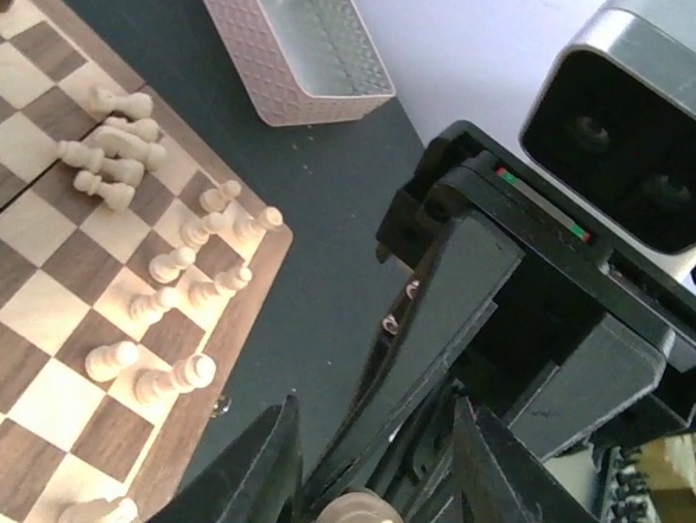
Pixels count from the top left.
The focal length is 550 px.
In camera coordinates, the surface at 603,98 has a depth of 9 cm.
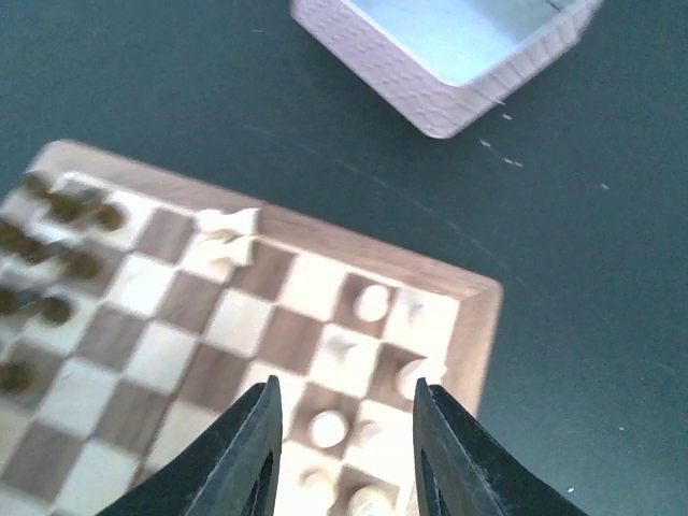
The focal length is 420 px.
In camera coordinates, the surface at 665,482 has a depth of 22 cm.
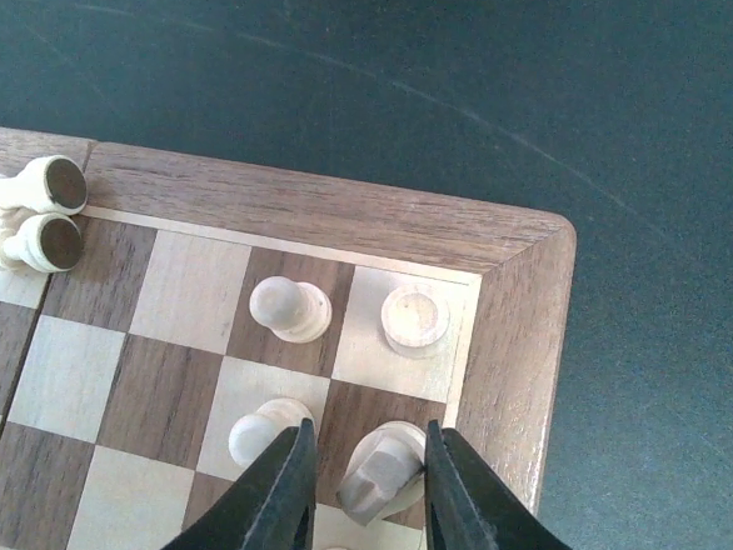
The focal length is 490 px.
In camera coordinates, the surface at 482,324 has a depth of 12 cm.
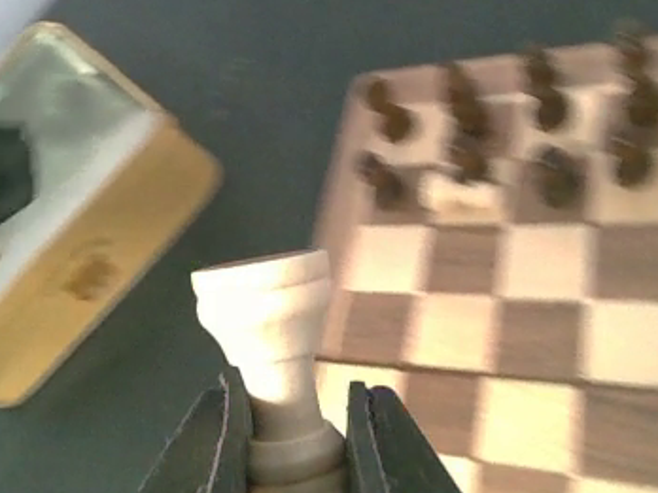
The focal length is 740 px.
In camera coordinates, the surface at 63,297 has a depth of 38 cm.
